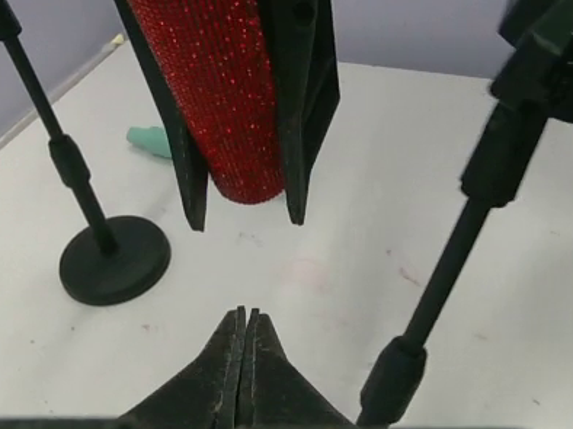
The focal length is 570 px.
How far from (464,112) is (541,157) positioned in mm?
111

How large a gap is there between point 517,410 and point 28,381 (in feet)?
1.291

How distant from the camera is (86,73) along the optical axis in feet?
2.820

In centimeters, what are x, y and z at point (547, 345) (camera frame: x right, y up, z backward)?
(20.6, -10.3, -44.5)

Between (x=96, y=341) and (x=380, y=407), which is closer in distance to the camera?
(x=380, y=407)

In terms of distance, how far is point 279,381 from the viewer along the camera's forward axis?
0.095 m

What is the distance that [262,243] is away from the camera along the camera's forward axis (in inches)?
22.03

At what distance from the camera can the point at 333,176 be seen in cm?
62.2

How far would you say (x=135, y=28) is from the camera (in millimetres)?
227

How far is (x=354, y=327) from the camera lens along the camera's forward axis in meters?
0.477

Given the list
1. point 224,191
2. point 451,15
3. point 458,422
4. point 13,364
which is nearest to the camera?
point 224,191

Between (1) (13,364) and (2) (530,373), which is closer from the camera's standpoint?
(2) (530,373)

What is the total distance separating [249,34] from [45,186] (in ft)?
1.804

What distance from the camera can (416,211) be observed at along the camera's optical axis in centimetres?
56.9

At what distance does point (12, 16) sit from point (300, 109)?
267 mm

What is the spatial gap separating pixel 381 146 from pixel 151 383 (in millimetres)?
362

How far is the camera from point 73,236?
1.961 feet

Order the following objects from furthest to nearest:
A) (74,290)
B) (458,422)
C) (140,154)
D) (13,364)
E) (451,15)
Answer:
(451,15)
(140,154)
(74,290)
(13,364)
(458,422)

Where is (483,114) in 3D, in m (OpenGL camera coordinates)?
(0.228, 0.115, -0.674)

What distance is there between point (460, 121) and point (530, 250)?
20.7 cm

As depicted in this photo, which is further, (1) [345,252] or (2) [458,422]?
(1) [345,252]

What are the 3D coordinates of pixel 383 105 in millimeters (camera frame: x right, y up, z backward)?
(117, 132, -709)

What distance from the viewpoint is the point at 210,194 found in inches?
24.53
